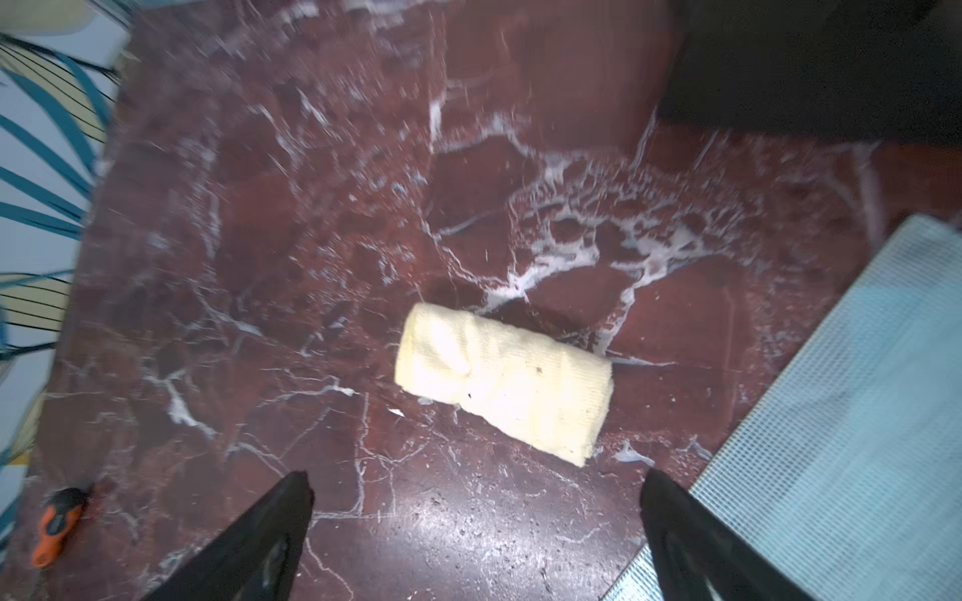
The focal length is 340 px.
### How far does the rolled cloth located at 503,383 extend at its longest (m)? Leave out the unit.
0.148

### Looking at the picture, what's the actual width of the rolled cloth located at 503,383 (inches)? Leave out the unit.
2.5

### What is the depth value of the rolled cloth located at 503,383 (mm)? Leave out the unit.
226

